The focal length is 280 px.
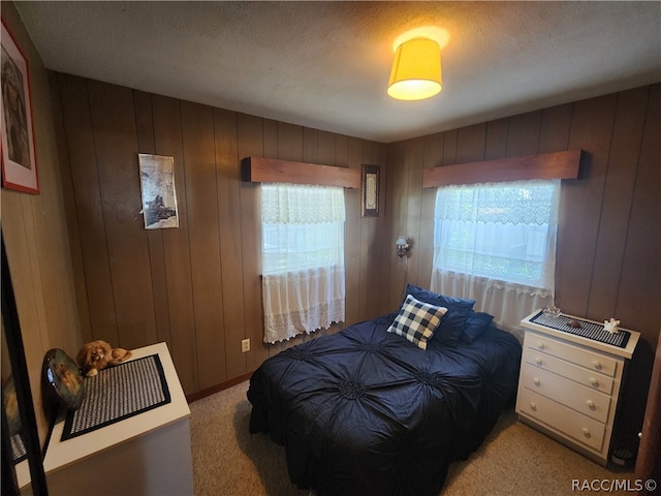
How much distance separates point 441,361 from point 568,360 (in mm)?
779

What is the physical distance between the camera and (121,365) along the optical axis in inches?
62.6

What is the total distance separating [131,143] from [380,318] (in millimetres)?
2365

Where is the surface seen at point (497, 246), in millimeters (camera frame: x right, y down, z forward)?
(1412, -13, 2379)

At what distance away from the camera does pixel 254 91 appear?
73.6 inches

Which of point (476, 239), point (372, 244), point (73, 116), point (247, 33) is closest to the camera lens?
point (247, 33)

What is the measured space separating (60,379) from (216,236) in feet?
4.15

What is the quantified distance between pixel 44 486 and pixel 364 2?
188 centimetres

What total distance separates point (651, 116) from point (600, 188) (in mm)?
459

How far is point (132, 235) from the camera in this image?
6.25 feet

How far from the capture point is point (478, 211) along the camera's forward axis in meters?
2.47

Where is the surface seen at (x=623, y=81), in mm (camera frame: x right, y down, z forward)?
(1739, -991, 1669)

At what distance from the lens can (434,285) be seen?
113 inches

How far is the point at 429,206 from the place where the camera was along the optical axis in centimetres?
290

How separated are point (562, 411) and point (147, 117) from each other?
3374mm

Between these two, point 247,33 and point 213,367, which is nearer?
point 247,33

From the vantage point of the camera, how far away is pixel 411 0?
41.6 inches

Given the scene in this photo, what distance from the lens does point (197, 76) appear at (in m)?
1.67

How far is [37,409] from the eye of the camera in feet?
3.38

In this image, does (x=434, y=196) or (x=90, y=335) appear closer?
(x=90, y=335)

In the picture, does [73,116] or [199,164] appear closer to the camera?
[73,116]

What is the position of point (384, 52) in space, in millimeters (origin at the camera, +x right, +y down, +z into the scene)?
(270, -973, 1396)

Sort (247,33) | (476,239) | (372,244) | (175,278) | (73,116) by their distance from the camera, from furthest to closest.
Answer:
(372,244)
(476,239)
(175,278)
(73,116)
(247,33)
